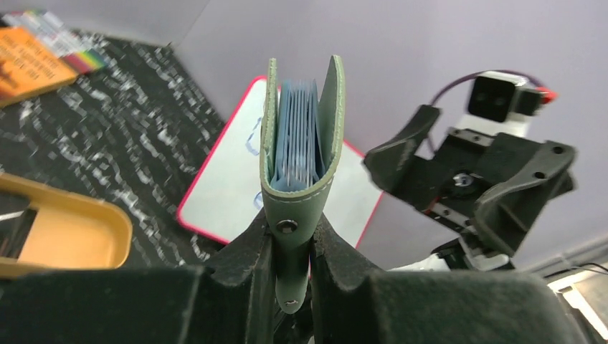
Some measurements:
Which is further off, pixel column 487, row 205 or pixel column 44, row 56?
Pixel column 44, row 56
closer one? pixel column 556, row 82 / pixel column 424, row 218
Pixel column 556, row 82
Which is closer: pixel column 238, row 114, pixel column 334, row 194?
Pixel column 238, row 114
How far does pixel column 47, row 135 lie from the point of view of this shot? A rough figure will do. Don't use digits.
Forty-six centimetres
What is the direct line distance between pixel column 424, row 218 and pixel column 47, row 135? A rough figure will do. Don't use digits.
Seventy-six centimetres
